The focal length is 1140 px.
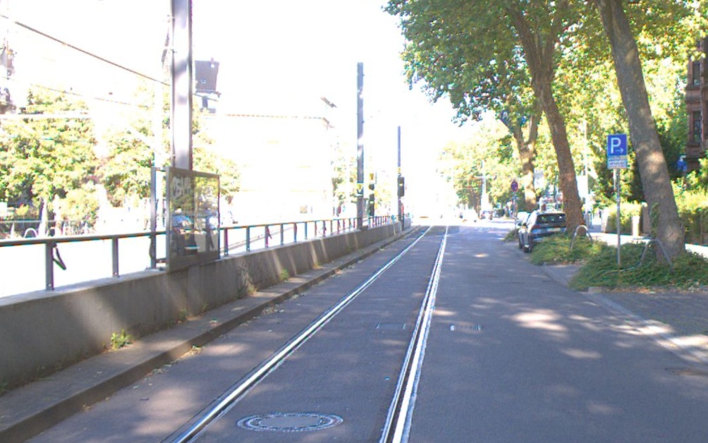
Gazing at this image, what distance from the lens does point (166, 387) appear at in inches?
394

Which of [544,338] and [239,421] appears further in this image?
[544,338]

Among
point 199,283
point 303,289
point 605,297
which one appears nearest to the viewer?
point 199,283

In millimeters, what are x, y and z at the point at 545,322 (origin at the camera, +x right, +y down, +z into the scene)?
(2622, 1325, 15456)

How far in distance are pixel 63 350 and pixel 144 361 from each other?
847 millimetres

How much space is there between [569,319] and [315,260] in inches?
527

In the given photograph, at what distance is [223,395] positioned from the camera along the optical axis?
31.4ft

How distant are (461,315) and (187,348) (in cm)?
512

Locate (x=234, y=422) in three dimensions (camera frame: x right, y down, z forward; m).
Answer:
(-0.85, 1.38, 8.36)

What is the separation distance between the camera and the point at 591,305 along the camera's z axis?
1862cm

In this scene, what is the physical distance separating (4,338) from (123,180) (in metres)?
67.9

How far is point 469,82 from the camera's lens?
56060mm

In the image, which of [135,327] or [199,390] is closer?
[199,390]

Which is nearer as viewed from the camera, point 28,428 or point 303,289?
point 28,428

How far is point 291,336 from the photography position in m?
14.0

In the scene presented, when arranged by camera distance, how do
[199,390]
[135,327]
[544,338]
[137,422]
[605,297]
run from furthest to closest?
[605,297]
[544,338]
[135,327]
[199,390]
[137,422]

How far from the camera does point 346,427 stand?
8.08m

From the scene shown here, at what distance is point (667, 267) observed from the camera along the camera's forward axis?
71.1 ft

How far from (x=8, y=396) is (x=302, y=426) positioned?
220cm

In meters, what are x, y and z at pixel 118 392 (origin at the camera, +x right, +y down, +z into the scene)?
(-1.94, 1.35, 9.74)

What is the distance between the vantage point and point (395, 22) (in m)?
38.4

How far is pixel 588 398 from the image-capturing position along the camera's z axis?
9371 millimetres

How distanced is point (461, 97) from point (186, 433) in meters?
53.0
